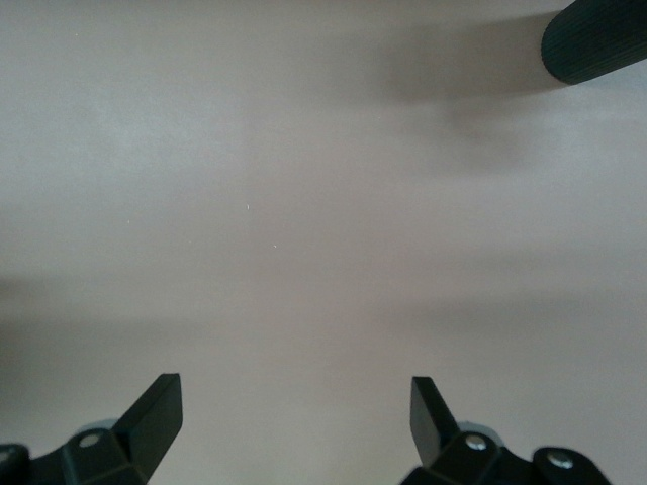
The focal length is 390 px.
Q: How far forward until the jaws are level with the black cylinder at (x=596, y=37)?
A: 25.1 centimetres.
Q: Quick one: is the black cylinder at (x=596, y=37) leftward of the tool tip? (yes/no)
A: No.
